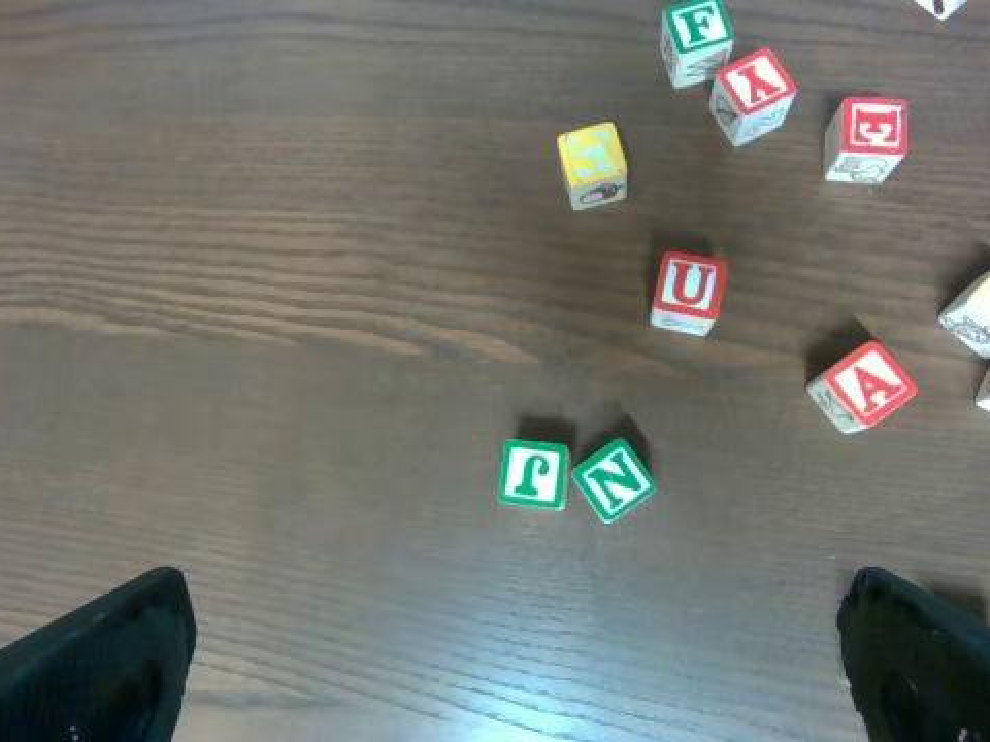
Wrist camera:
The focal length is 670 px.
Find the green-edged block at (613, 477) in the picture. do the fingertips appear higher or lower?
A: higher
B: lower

B: lower

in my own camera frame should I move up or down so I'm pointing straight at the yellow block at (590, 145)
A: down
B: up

B: up

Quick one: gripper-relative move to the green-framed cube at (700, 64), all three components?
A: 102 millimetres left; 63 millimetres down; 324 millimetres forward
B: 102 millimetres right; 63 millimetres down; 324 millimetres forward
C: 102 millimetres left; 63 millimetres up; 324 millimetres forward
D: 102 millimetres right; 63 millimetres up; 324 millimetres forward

D: 102 millimetres right; 63 millimetres up; 324 millimetres forward

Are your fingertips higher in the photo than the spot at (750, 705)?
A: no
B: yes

B: yes

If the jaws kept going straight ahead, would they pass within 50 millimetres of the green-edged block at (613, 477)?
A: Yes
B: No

B: No

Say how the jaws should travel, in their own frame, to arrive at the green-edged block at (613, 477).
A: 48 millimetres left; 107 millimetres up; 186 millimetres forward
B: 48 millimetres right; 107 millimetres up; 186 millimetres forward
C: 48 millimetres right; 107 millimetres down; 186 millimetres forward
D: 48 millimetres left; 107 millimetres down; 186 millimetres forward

C: 48 millimetres right; 107 millimetres down; 186 millimetres forward

